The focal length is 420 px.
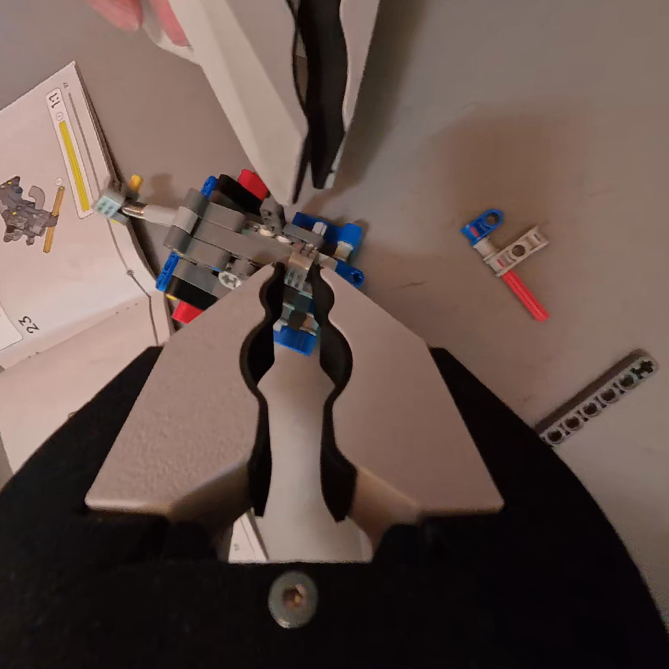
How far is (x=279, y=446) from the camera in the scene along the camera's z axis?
0.191 m

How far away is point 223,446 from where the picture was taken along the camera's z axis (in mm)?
73

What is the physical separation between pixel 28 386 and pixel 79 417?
16.1 centimetres

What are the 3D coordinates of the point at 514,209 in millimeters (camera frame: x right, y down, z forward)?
(72, -52, 175)

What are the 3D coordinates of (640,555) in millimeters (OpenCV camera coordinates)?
(113, 82, 173)

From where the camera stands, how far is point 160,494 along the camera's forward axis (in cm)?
6.4

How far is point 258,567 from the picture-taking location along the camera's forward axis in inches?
2.13

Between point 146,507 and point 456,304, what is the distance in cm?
14.6

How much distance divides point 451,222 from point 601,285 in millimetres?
61

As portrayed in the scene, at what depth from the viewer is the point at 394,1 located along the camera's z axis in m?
0.179

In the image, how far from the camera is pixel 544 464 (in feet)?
0.248

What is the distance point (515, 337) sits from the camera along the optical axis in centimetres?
17.7

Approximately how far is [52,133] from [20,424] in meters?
0.151

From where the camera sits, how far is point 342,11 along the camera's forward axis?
0.107m

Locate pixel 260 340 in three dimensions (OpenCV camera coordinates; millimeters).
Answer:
(-19, 1, 101)

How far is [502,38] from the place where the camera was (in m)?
0.174

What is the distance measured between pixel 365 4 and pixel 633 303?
0.472 feet

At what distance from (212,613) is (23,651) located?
2.0 cm
